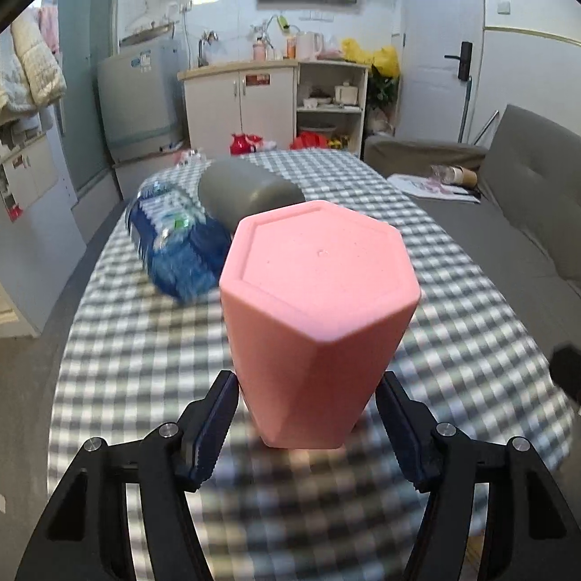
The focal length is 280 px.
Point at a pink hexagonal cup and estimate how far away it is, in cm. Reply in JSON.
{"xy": [320, 289], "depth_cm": 6.5}
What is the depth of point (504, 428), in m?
0.133
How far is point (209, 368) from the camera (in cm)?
16.7
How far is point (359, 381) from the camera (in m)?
0.079
